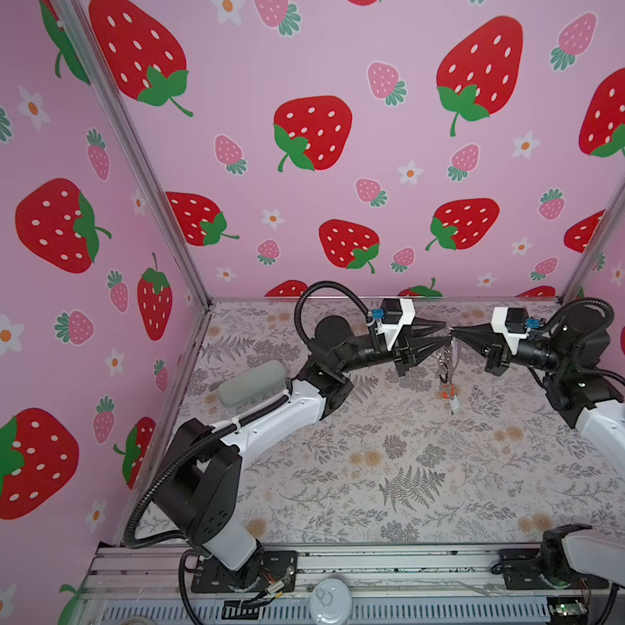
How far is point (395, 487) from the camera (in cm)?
86.8
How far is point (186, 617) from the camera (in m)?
0.71
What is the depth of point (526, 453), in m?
0.92
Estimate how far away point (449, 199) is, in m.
1.02
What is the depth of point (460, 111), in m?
0.85
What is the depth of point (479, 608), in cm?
72.1
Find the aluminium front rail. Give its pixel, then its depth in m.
(120, 571), 0.769 m
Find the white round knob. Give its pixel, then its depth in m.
(330, 600), 0.677 m
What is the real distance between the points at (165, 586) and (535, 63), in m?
1.28
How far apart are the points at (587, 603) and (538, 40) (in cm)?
109.1
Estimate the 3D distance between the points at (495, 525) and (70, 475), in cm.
85.2
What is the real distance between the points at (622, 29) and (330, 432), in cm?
104.1
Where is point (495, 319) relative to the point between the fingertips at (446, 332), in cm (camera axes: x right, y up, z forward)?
5.4, 1.8, -9.1
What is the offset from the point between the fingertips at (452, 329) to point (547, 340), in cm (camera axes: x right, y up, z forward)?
14.2, -1.9, -5.0
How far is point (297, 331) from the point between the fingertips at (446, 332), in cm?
25.8
